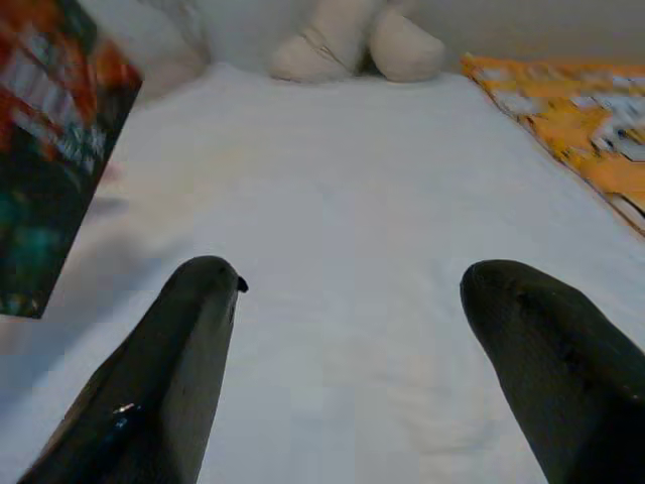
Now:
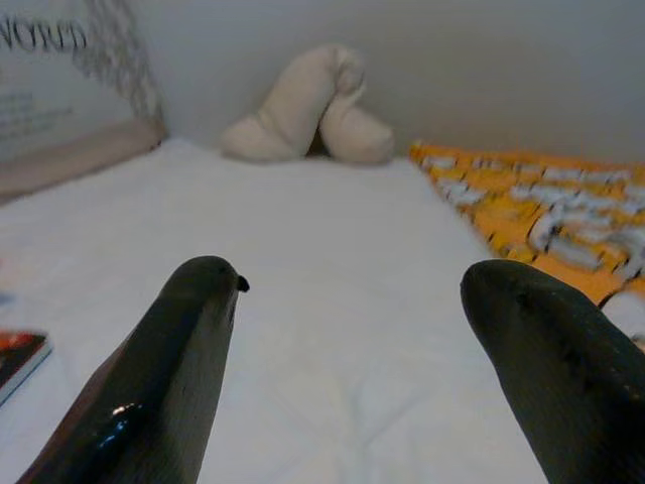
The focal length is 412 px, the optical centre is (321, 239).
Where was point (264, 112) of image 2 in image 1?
[310, 29]
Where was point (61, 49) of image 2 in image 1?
out of view
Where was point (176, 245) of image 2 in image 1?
[252, 158]
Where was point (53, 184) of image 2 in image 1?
hidden
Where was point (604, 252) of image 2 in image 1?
out of view
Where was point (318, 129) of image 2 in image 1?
[367, 45]
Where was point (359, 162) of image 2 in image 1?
[409, 78]
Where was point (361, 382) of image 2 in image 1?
[444, 259]
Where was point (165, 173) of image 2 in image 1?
[222, 97]
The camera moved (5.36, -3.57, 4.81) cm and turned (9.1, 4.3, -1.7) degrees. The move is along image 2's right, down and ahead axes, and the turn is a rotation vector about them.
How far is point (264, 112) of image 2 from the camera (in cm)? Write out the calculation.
Same point in image 1: (310, 29)
Lens distortion: small
Corrected for the turn = (310, 29) rotated by (-9.1, -4.3, 1.7) degrees = (286, 105)
Disparity in x = 286 - 264 = 22 px
Pixels from centre = 286 - 321 = -35 px
Depth = (focal length * move right - pixels from centre * move ahead) / disparity = (412 * 5.36 - (-35) * 4.81) / 22 = (2208.32 - (-168.35)) / 22 = 2376.67 / 22 = 108.0 cm
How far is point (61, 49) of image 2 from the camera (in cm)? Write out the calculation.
Same point in image 1: out of view, so can't triangulate
Depth by eye: about 88.2 cm
